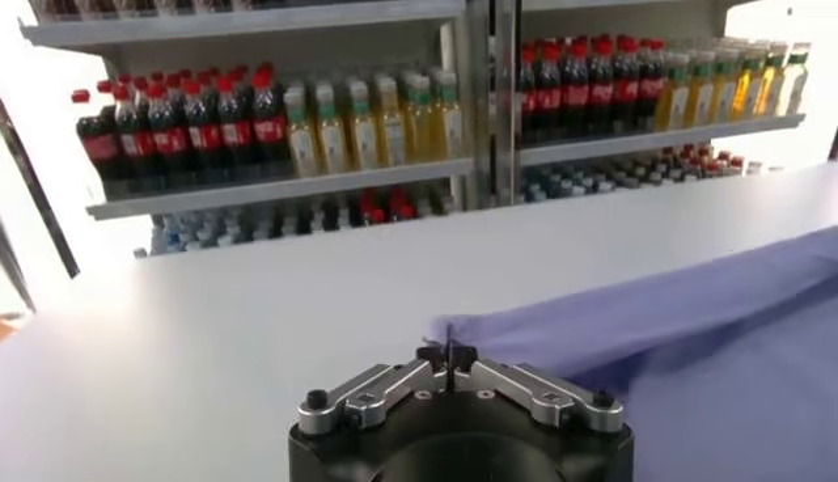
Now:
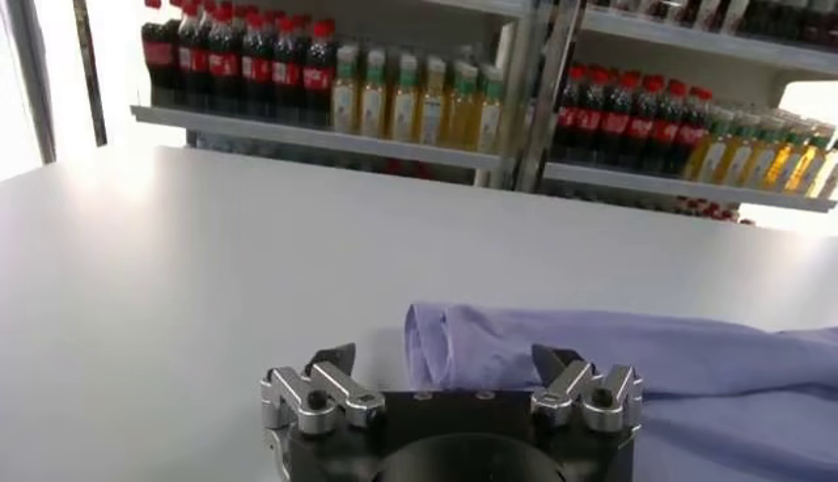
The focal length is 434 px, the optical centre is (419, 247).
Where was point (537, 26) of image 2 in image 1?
[475, 20]
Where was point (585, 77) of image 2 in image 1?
[537, 57]
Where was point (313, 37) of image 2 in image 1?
[255, 88]
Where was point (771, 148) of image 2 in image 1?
[731, 79]
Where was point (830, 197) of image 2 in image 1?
[798, 110]
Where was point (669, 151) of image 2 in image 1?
[635, 108]
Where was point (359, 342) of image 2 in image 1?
hidden
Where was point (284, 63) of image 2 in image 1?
[233, 123]
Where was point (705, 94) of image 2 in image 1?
[656, 44]
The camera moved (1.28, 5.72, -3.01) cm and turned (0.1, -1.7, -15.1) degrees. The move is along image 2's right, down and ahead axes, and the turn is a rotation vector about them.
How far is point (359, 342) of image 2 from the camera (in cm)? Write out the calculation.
Same point in image 1: hidden, so can't triangulate
Depth by eye ≈ 27.8 cm
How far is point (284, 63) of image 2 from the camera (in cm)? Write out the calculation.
Same point in image 1: (233, 123)
Lens distortion: small
With the camera's turn undone = (233, 123) rotated by (-0.1, 1.7, 15.1) degrees = (286, 83)
Parallax in y = 83 − 63 = 20 px
Pixels from centre = 83 − 247 = -164 px
Depth = (focal length × move down − pixels from centre × move ahead) ÷ parallax = (434 × 5.72 − (-164) × (-3.01)) ÷ 20 = (2482.48 − 493.64) ÷ 20 = 1988.84 ÷ 20 = 99.4 cm
